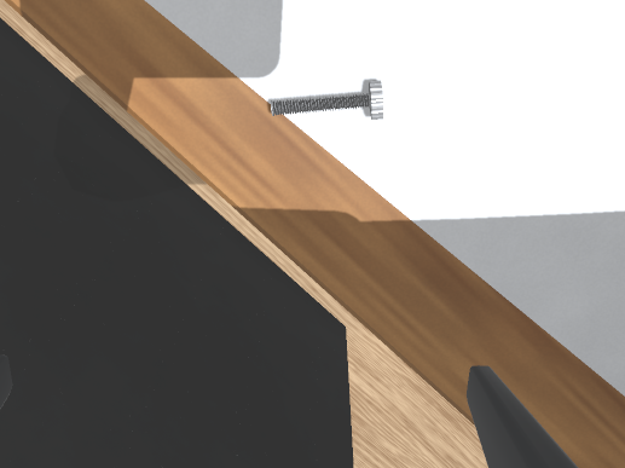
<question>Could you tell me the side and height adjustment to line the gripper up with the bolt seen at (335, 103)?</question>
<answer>19mm to the right and 36mm up.</answer>
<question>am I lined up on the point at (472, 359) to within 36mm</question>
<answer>No.</answer>
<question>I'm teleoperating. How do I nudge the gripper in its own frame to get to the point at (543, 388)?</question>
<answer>84mm to the right, 52mm down and 70mm forward.</answer>
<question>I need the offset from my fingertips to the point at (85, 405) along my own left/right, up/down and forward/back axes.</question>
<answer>145mm to the left, 217mm down and 285mm forward.</answer>
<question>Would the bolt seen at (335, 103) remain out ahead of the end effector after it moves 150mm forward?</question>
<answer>No.</answer>
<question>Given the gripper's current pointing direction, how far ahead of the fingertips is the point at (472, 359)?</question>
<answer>70mm.</answer>
